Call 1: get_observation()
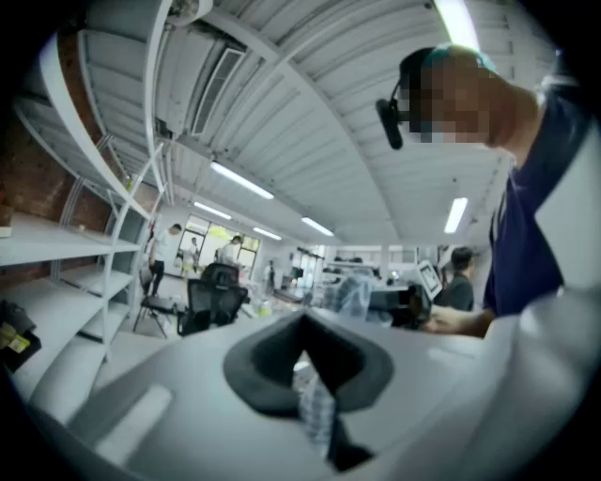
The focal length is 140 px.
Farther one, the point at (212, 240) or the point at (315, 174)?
The point at (212, 240).
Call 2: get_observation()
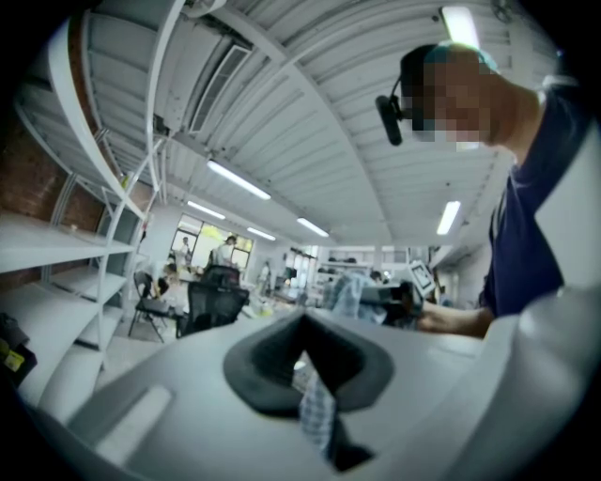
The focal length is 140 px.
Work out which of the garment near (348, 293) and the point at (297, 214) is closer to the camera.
The garment near (348, 293).
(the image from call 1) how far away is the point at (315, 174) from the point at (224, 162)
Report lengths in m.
1.56 m.
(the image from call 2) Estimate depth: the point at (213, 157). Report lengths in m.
1.57 m.
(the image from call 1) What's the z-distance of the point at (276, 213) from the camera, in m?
4.15 m.
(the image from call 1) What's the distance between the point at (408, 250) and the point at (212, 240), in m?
6.57 m.
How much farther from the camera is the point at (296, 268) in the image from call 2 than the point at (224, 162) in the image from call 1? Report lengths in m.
2.58 m.
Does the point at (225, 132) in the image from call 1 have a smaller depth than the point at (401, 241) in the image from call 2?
Yes.
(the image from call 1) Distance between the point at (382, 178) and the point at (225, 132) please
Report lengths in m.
2.33 m.
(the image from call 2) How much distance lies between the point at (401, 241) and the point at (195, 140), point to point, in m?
5.40 m.
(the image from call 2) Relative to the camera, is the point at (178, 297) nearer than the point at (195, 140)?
No.
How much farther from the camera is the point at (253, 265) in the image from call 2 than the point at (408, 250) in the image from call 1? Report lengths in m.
0.92 m.
